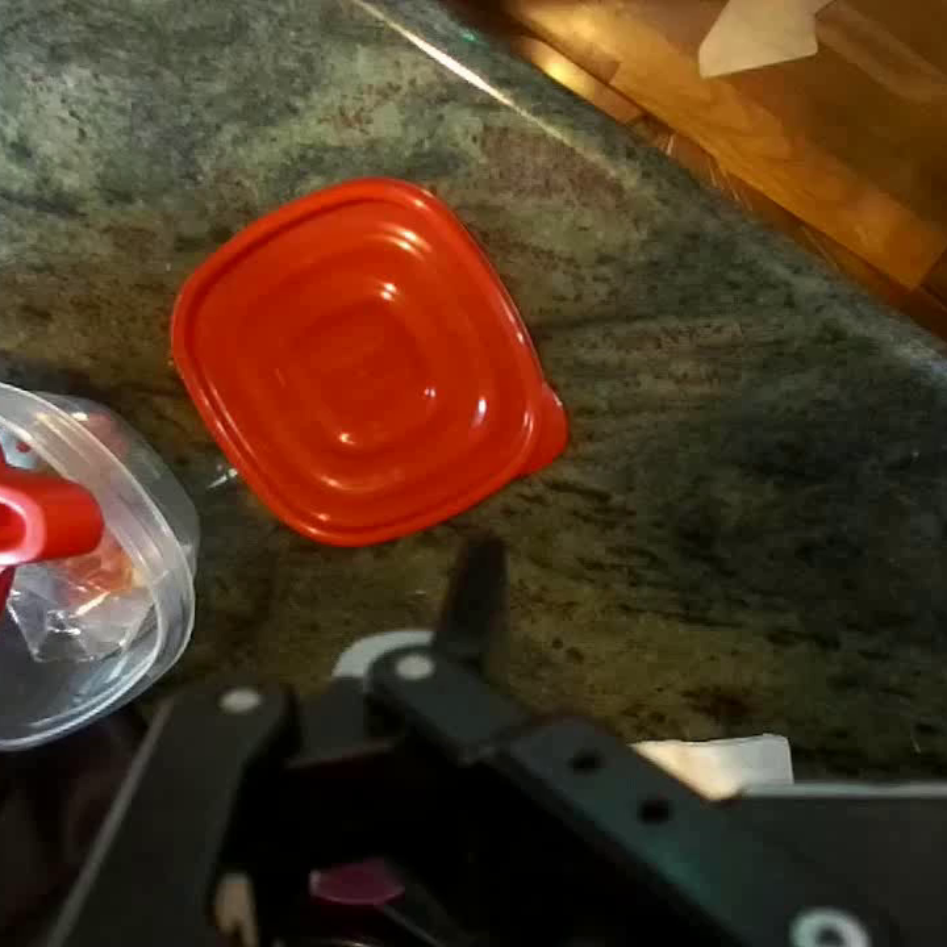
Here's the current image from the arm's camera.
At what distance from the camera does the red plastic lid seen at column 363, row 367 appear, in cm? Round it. About 45 cm.
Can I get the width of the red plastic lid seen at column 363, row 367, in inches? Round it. About 6 in.
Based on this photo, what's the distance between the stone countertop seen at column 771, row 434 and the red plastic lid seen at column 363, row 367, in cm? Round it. About 19 cm.
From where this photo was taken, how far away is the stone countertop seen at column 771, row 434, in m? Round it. About 0.44 m.
